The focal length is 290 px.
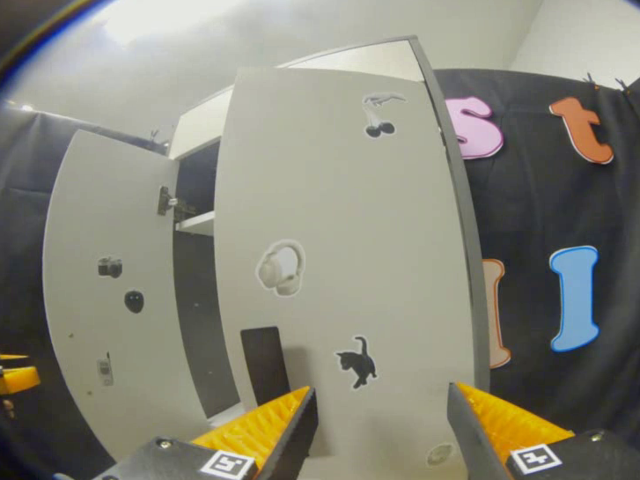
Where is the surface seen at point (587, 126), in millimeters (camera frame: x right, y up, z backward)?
(762, 446, -495)

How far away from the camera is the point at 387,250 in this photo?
0.251 metres

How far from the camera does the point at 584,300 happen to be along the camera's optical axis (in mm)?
461

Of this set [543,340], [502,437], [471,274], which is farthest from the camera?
[543,340]

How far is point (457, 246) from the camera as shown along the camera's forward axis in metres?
0.254

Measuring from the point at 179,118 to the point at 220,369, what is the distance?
639 mm

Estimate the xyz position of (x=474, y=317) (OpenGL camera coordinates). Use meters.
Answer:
(0.151, -0.085, -0.236)

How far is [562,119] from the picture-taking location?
53.1 cm

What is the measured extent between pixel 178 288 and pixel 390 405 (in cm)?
43.1

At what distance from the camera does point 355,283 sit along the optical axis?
0.243 meters

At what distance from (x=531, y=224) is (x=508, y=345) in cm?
35.6

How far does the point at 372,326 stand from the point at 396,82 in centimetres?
32.6

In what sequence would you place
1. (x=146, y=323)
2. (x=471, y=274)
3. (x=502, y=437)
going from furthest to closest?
(x=146, y=323) → (x=471, y=274) → (x=502, y=437)

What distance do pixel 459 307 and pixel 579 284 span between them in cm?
56.0

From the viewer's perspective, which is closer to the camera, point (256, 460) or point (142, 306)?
point (256, 460)

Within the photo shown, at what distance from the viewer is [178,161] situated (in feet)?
1.700

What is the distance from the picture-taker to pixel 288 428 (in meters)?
0.098

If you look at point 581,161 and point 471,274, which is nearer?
point 471,274

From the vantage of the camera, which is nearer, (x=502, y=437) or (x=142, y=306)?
(x=502, y=437)

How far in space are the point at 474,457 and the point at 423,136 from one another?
12.61 inches

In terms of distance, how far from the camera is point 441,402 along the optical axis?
0.218 m

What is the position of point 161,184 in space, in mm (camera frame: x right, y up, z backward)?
(-309, 127, -473)

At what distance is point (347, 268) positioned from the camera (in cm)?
24.5
